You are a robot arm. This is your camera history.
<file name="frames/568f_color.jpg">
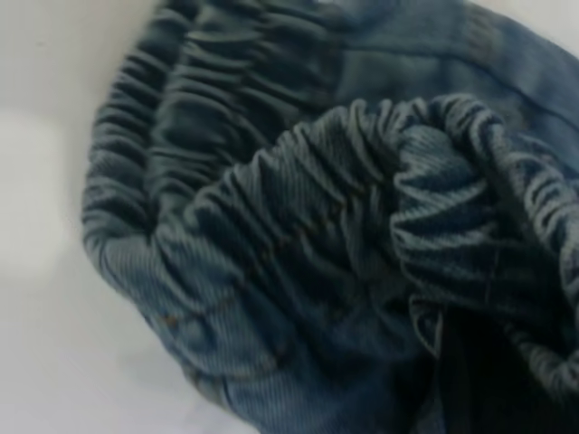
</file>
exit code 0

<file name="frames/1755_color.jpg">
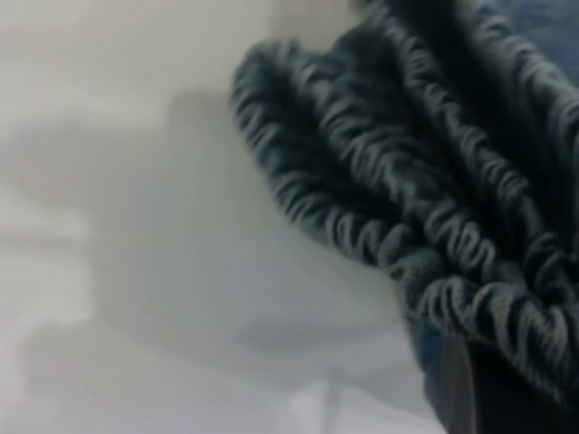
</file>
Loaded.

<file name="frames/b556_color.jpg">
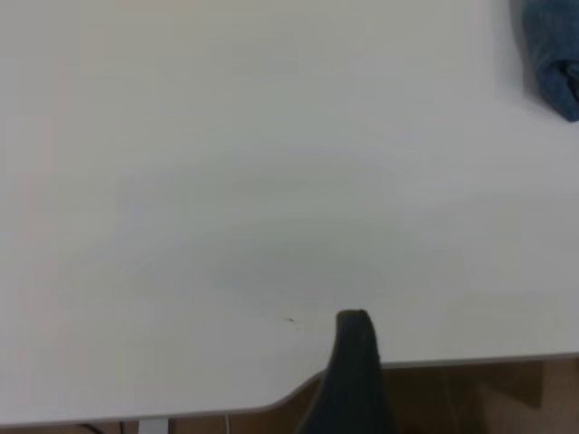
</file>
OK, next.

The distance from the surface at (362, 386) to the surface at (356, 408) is 7 mm.
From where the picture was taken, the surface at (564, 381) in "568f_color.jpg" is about 98 mm away.
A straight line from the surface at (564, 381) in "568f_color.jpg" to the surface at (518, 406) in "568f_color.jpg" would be 14 mm long.
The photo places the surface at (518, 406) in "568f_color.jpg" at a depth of 89 mm.
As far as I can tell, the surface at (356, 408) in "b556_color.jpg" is 88 mm from the camera.
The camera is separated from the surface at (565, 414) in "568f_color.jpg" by 95 mm.
